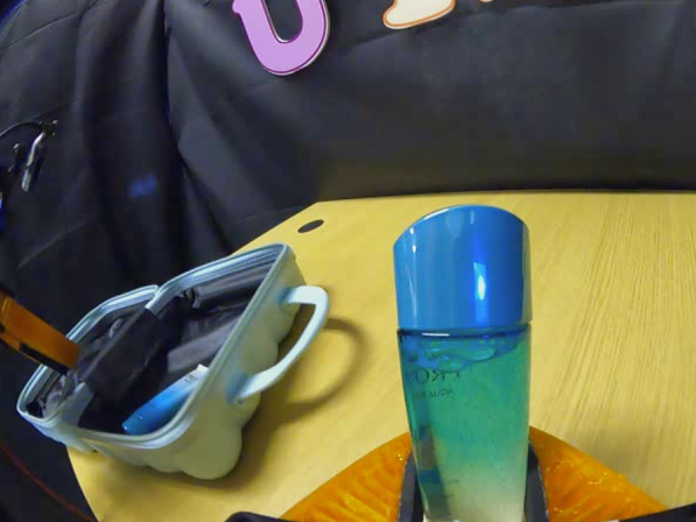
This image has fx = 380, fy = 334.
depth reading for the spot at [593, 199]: 429 millimetres.
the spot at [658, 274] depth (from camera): 256 millimetres.
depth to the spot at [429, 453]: 94 millimetres.
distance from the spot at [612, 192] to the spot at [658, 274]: 233 millimetres.
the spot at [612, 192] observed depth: 429 millimetres.
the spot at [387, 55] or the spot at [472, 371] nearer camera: The spot at [472, 371].
